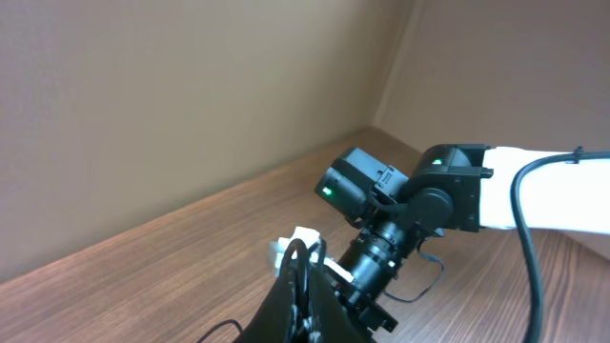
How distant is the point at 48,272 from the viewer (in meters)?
0.487

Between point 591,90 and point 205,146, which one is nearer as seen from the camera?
point 205,146

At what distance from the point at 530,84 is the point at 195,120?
78.0cm

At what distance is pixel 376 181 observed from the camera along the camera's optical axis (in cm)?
32.1

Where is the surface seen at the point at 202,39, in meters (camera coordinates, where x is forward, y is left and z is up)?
(0.498, 0.166, 0.215)

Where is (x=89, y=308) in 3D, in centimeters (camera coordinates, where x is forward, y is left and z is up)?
(45.6, 32.3, -20.3)

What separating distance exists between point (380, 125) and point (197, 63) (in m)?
0.723

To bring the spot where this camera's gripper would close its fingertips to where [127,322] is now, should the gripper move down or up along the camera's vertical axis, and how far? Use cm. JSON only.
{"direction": "down", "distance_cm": 18.7}

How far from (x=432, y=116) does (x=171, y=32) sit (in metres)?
0.766

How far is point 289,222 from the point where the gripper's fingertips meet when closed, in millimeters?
570

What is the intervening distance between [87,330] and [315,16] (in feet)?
2.214

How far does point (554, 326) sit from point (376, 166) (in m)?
0.528

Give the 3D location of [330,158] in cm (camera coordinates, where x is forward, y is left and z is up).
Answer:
(87.9, -7.0, 3.9)

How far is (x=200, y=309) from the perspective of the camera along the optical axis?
0.483m

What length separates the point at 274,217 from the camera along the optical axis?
2.172 ft

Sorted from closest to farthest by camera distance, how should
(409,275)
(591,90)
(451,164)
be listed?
(451,164), (409,275), (591,90)

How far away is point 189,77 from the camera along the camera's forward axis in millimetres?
517

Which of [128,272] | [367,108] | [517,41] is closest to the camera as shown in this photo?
[128,272]

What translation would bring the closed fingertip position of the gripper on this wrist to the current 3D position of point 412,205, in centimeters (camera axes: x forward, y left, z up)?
(18.7, -9.9, 0.4)

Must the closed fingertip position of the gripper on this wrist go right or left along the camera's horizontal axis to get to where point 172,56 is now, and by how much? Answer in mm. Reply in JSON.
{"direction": "left", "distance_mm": 207}

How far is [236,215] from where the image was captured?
649 mm

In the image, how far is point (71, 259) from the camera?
510 millimetres

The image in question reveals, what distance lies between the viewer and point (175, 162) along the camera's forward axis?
590 mm

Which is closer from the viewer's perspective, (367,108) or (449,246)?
(449,246)

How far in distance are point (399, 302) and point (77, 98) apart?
1.966 ft

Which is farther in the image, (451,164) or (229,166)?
(229,166)

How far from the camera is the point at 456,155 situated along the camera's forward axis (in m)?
0.284
